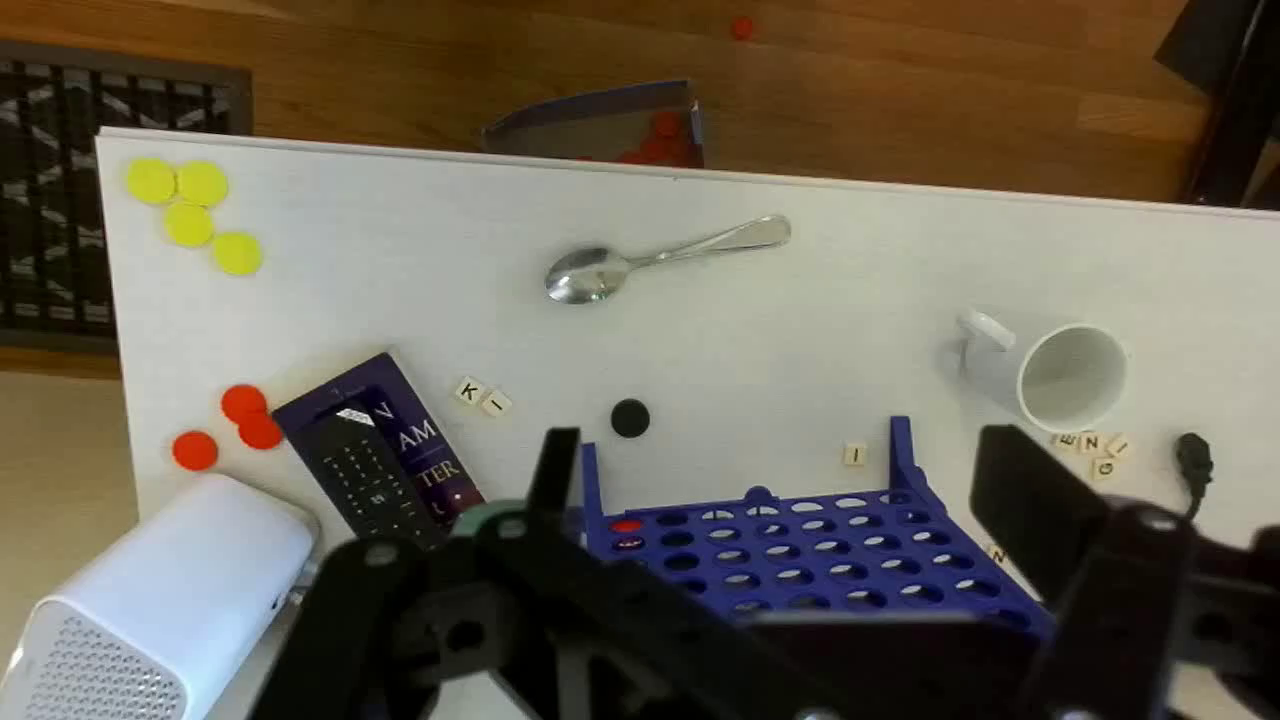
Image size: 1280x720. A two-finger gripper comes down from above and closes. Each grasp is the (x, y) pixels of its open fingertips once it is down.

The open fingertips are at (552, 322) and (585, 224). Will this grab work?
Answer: Yes

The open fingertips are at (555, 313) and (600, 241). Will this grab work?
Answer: No

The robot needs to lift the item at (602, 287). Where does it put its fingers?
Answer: [[576, 231], [583, 322]]

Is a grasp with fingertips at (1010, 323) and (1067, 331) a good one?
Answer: No

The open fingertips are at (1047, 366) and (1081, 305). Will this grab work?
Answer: Yes

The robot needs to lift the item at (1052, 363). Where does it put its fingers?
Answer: [[1033, 428], [1049, 314]]

